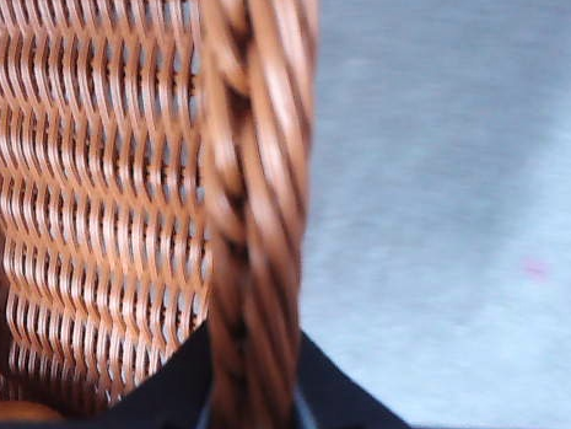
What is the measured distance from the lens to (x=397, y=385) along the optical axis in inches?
11.78

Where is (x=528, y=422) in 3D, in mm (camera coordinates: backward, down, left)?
(-294, 107, -124)

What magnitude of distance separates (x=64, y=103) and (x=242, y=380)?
0.123m

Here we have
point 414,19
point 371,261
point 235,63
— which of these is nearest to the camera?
point 235,63

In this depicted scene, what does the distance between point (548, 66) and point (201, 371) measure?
22.4 centimetres

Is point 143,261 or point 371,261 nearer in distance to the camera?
point 143,261

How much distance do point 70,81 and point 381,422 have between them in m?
0.141

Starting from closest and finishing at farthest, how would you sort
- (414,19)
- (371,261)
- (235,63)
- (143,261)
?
(235,63) < (143,261) < (414,19) < (371,261)

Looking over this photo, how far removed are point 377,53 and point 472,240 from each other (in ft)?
0.330

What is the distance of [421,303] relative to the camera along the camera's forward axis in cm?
28.6

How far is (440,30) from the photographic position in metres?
0.254

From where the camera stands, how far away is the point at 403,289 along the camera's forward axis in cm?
28.6

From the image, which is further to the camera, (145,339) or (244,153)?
(145,339)

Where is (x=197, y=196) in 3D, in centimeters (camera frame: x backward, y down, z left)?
(-16.4, -0.6, 2.6)

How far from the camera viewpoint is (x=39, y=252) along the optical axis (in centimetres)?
18.7

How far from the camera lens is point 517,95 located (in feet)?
0.840

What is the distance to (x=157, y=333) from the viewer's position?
0.571 ft

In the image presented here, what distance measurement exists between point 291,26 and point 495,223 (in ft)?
0.731

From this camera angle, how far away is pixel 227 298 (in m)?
0.086

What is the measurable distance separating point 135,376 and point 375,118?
161 mm

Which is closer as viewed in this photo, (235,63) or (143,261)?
(235,63)

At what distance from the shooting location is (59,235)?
0.600 feet

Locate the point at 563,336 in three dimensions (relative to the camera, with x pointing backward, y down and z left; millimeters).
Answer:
(-281, 60, -135)
